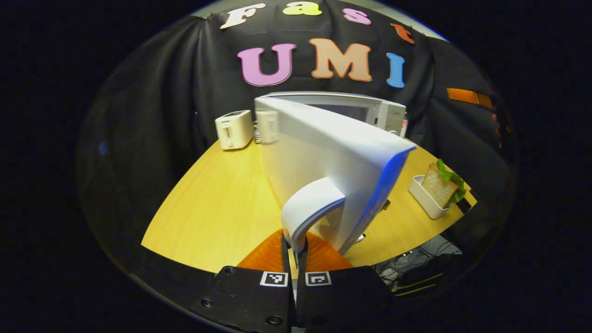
Q: How far is the point at 225,183 from where the picture was taken (m)? A rough figure will do.
A: 0.39
Q: how about the point at 230,223, is it farther than 0.5 metres from the camera
A: No.
Q: Let me know the depth of the point at 326,260. Use m. A rough figure will do.
A: 0.09
